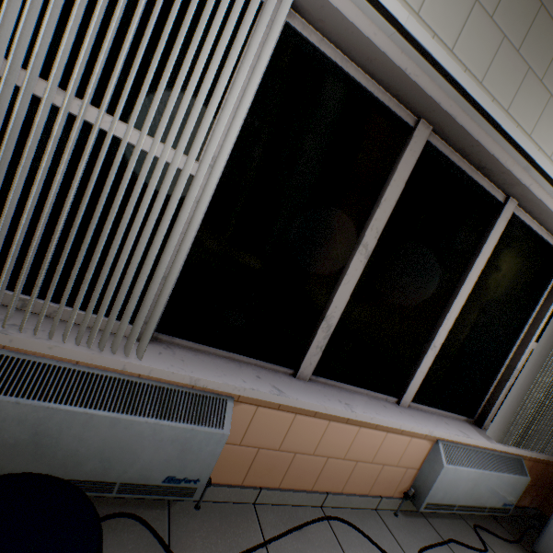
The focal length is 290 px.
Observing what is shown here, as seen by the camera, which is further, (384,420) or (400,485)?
(400,485)

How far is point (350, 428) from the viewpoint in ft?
6.03

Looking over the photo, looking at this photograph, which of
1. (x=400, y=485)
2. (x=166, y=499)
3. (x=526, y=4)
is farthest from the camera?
(x=400, y=485)

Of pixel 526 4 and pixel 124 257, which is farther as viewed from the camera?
pixel 526 4

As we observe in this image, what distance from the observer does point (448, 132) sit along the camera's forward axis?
1.66m

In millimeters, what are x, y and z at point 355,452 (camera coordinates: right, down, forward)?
(515, 1150, 1910)

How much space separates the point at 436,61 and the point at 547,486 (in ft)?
13.4

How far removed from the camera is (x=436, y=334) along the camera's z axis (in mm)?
2099

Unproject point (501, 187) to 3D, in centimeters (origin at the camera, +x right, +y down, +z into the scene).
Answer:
(147, -58, 195)

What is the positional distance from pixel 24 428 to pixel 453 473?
257cm

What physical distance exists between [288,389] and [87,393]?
3.06 feet

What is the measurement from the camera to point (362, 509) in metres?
2.05

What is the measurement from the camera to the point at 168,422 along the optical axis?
1253 mm

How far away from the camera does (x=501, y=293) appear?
2.30 m

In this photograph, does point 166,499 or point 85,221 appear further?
point 166,499

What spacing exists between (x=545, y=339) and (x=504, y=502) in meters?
1.47

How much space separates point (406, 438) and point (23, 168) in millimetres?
2528

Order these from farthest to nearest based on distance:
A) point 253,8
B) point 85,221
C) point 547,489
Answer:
point 547,489, point 85,221, point 253,8

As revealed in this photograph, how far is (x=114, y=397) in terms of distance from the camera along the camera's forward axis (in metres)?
1.19

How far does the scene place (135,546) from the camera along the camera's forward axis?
1.22 metres

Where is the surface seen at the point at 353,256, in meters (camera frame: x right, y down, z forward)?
(0.44, -0.11, 1.71)

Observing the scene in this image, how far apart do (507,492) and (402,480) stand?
3.53 ft

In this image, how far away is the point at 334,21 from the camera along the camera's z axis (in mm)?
1274
